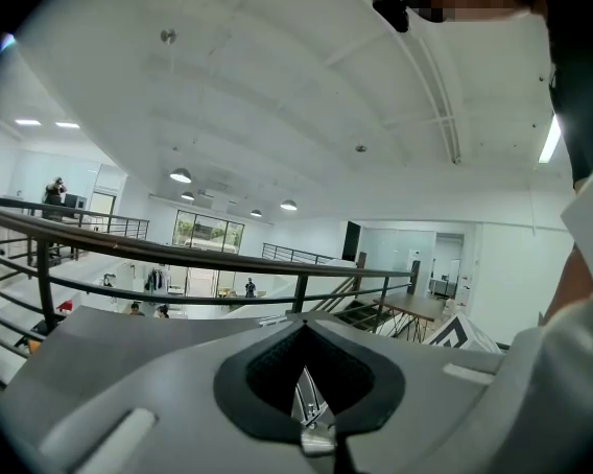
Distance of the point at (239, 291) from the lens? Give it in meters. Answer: 7.506
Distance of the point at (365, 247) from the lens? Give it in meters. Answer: 5.865
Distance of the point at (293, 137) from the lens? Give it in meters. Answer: 3.526
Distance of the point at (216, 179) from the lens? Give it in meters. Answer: 5.952
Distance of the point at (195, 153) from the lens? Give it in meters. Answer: 4.443
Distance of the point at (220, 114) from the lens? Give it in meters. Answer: 2.895
